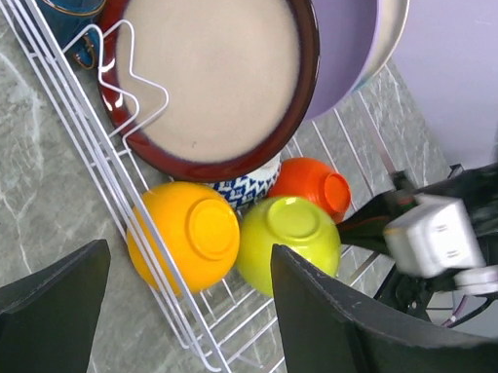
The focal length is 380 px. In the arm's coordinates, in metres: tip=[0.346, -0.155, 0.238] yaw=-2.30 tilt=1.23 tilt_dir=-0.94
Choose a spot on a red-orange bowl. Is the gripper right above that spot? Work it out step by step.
Red-orange bowl: at (314, 187)
Where the gripper would land: (68, 287)
Gap right in the image ≈ 0.242 m
Gap up in the image ≈ 0.121 m
Image right, in the arm's axes = (cos(yaw), sin(yaw)) = (cos(-2.30), sin(-2.30)) = (-0.666, -0.746)
Image up, in the arm's axes = (-sin(yaw), cos(yaw)) = (0.746, -0.666)
Move = gap right × image right + gap up × image up = 0.242 × (-0.666, -0.746) + 0.121 × (0.746, -0.666) = (-0.071, -0.261) m
New position = tip + move = (0.346, -0.155) + (-0.071, -0.261) = (0.275, -0.416) m
Length of the move = √((-0.071)² + (-0.261)²) = 0.270 m
Lined up (within 0.02 m)? 0.270 ≥ 0.02, so no
